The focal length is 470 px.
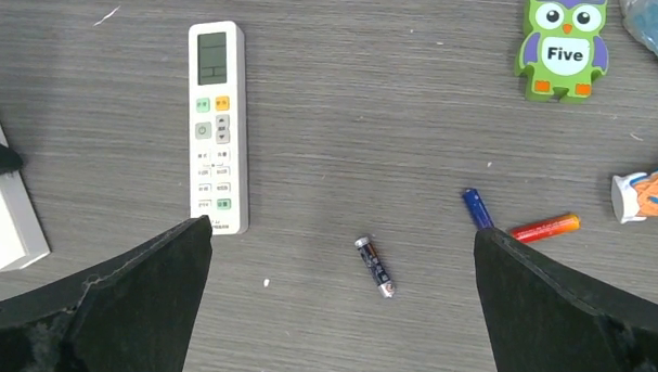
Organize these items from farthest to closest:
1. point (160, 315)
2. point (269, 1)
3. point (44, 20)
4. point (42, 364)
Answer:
1. point (44, 20)
2. point (269, 1)
3. point (160, 315)
4. point (42, 364)

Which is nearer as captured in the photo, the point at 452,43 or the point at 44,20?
the point at 452,43

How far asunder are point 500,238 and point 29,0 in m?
0.42

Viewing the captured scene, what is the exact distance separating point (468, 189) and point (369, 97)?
9.4 centimetres

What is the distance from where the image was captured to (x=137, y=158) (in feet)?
1.17

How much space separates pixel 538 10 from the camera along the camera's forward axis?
0.30m

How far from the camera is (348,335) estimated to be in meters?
0.32

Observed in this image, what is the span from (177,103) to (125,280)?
0.28m

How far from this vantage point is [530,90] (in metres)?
0.30

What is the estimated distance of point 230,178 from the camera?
1.055 feet

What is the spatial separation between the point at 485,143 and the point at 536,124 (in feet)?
0.12

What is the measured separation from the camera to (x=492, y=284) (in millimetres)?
128

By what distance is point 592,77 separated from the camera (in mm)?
294

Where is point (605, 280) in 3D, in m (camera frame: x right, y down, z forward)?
(0.179, 0.061, 0.294)

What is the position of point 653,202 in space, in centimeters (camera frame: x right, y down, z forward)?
(19.3, 1.0, 26.8)

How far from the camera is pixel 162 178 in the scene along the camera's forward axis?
35.1 cm

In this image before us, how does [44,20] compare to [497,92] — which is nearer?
[497,92]

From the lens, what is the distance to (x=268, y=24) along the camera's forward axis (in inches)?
13.64

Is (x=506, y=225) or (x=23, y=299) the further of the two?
(x=506, y=225)

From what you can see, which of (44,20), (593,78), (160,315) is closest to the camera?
(160,315)

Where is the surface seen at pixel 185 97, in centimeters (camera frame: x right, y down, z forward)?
(-10.6, -6.6, 35.3)

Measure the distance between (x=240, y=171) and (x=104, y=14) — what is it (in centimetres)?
17.4

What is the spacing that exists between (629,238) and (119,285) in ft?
1.01
